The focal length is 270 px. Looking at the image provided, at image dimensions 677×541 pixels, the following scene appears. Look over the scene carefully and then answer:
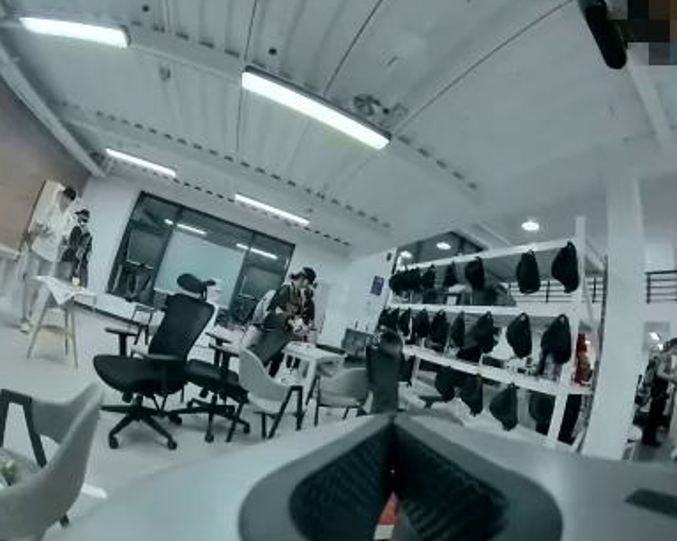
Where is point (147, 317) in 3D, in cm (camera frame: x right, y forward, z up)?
(-363.7, 461.0, -83.1)

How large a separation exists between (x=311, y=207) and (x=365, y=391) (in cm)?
293.4

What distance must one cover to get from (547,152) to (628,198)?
81.4 cm

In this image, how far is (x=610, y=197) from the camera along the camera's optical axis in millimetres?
1305

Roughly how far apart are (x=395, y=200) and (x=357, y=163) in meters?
0.840

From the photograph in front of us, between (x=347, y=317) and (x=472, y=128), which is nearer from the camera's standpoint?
(x=472, y=128)

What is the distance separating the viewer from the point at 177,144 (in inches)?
137.61

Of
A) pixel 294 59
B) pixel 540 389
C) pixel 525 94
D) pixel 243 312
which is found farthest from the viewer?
pixel 243 312

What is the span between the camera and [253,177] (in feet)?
12.665

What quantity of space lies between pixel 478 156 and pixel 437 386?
6.875 feet

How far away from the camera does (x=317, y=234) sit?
5.433 metres

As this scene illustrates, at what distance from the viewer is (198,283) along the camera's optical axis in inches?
77.94

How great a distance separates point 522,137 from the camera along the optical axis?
1.763 m

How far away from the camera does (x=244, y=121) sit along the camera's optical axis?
275.7 centimetres

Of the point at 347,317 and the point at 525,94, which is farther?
the point at 347,317

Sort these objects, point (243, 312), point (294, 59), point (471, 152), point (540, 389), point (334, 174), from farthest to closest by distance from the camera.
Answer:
point (243, 312) > point (334, 174) > point (471, 152) > point (294, 59) > point (540, 389)

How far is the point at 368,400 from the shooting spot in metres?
1.883

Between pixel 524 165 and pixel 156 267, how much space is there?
6.002 metres

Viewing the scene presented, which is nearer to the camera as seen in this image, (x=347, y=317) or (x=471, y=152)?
(x=471, y=152)

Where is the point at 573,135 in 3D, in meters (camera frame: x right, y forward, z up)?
(1.787, 1.481, 1.117)

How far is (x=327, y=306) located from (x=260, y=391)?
371.2cm

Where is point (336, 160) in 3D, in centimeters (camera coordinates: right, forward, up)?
(-4.4, 305.2, 130.3)

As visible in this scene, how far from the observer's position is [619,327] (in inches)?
42.10
